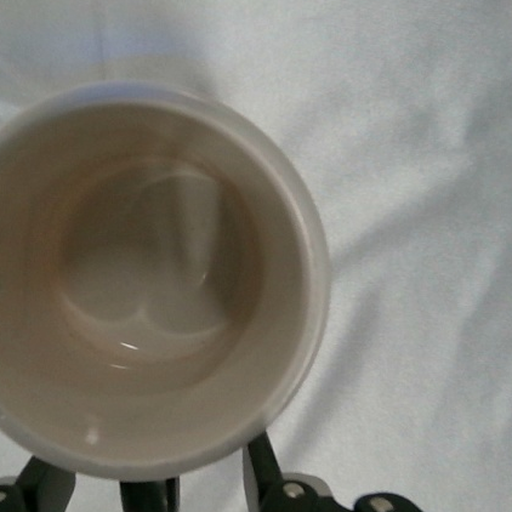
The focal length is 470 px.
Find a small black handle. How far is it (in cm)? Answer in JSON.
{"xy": [151, 500], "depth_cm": 12.0}
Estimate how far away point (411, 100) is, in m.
0.192
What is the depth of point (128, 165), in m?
0.150
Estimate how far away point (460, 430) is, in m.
0.207
